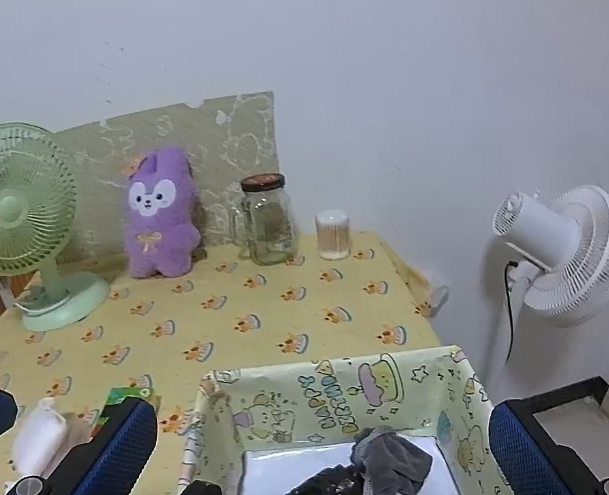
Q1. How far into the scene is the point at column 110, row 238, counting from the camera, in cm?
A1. 74.9 cm

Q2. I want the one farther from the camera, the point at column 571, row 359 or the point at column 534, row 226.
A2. the point at column 571, row 359

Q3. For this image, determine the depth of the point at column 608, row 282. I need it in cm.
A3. 53.5 cm

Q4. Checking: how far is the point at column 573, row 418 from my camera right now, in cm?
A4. 106.6 cm

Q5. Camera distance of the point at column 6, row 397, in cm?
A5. 12.8 cm

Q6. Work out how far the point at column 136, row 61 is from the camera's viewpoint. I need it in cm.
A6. 62.7 cm

